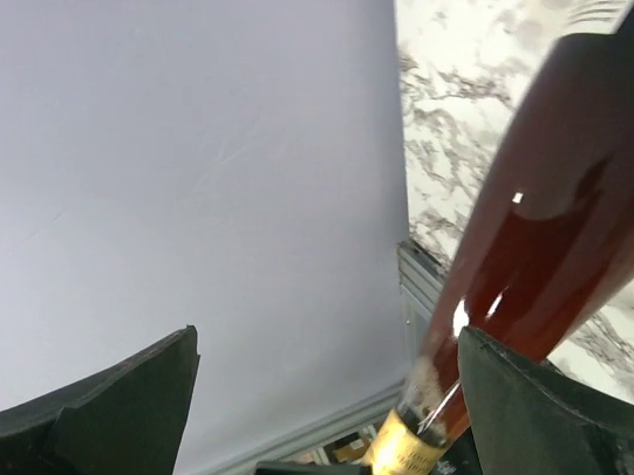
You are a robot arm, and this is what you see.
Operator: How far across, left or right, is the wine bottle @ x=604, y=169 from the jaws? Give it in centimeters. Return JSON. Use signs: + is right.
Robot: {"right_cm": 8.5}
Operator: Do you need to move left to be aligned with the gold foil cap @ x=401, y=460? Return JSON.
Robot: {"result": false}
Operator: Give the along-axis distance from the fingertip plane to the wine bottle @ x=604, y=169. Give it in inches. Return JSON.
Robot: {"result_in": 1.3}
